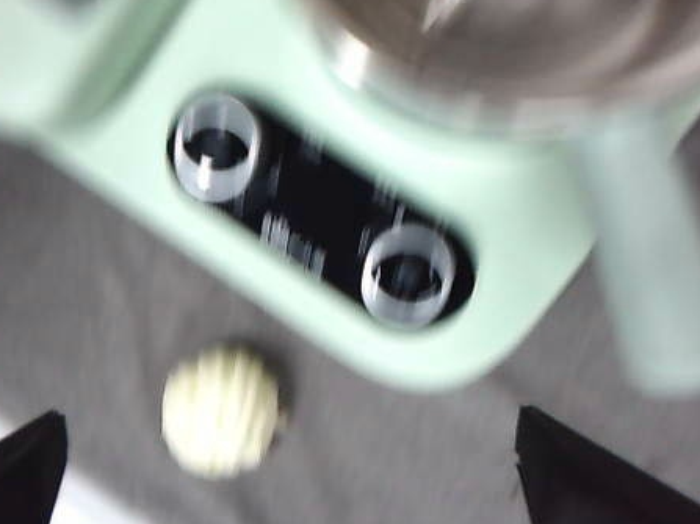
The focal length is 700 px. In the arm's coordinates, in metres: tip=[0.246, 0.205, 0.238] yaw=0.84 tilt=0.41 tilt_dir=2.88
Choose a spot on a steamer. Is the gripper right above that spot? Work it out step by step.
Steamer: pixel (514, 0)
Spot straight below the gripper: (368, 337)
Gap right in the image ~ 0.046 m
Gap up in the image ~ 0.111 m
Image right, in the arm's axes = (cos(yaw), sin(yaw)) = (cos(0.84), sin(0.84)) = (0.667, 0.745)
Image up, in the arm's axes = (-sin(yaw), cos(yaw)) = (-0.745, 0.667)
Move = gap right * image right + gap up * image up = 0.046 * (0.667, 0.745) + 0.111 * (-0.745, 0.667) = (-0.052, 0.108) m
New position = tip + move = (0.246, 0.205) + (-0.052, 0.108) = (0.194, 0.313) m
Length of the move = sqrt((-0.052)**2 + 0.108**2) = 0.120 m
Lined up (within 0.02 m)? 0.120 >= 0.02, so no
